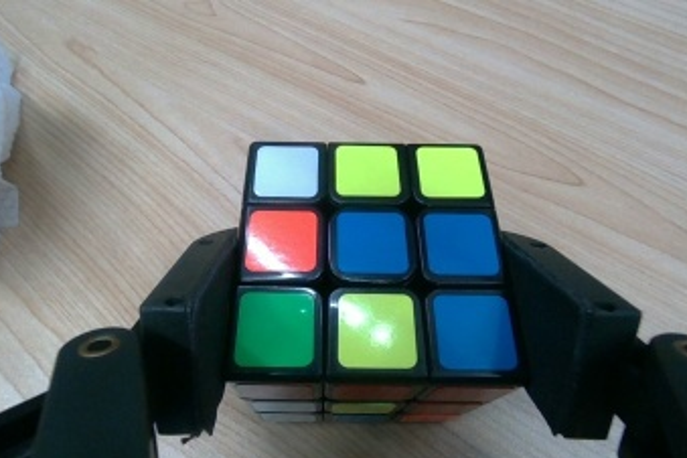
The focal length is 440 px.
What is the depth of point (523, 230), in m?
0.156
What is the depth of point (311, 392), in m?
0.080
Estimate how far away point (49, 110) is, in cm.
20.0
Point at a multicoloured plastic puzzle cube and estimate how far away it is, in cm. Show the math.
Location: (373, 339)
Edges: (242, 281), (503, 281)
Apparent size = 503 − 242 = 261 px
Real size ≈ 4.7 cm
Depth = focal length × real size ÷ apparent size = 440 × 4.7 ÷ 261 = 7.9 cm
